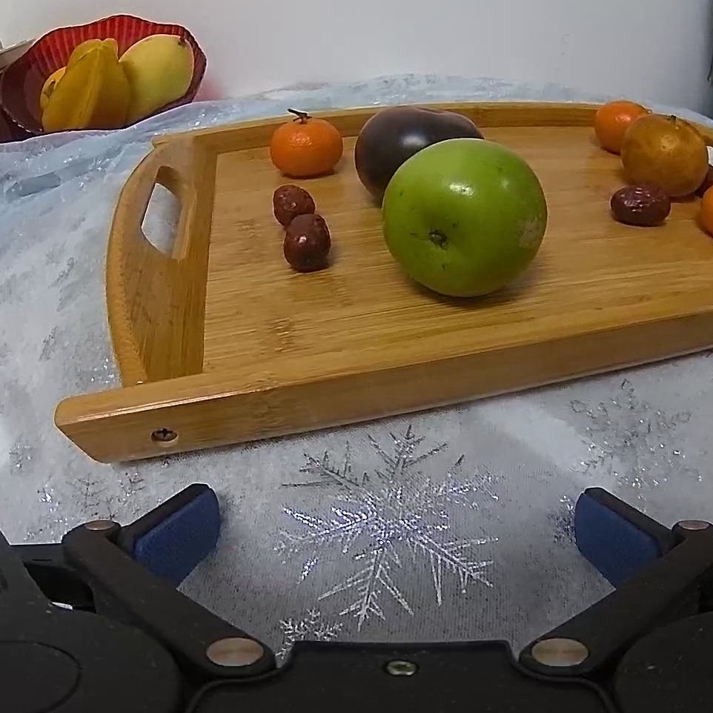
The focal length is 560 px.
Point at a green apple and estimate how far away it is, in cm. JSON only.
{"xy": [462, 207], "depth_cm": 17.9}
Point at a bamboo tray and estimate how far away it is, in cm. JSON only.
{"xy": [232, 347], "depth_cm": 19.0}
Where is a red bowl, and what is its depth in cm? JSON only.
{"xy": [22, 80], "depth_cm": 41.0}
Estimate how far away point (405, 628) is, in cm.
12.9
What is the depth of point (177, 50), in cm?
41.9
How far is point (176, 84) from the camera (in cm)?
43.7
